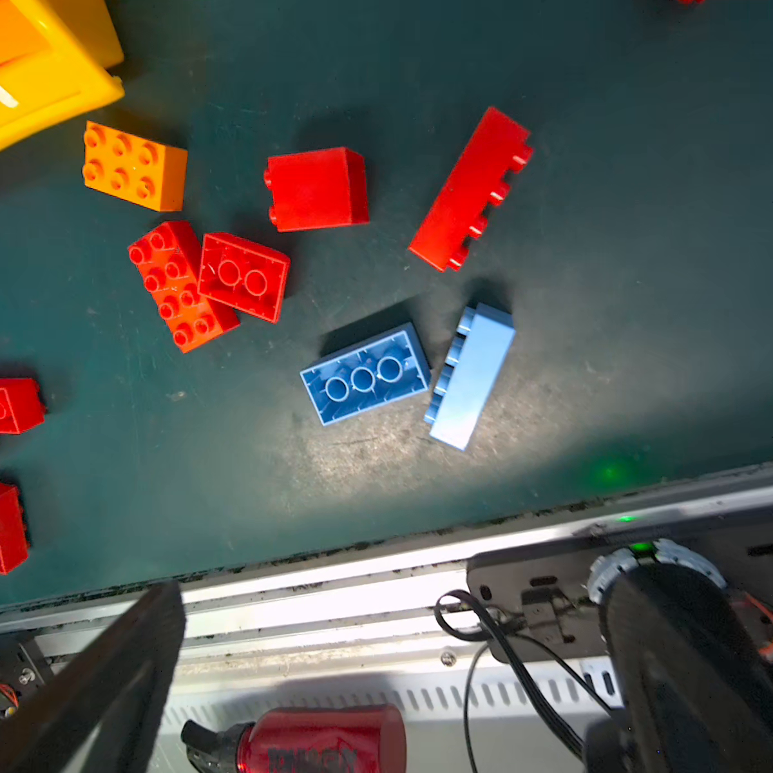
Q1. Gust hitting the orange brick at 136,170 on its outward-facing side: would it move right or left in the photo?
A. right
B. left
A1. A. right

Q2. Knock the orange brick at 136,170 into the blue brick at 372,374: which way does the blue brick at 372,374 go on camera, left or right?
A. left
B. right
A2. B. right

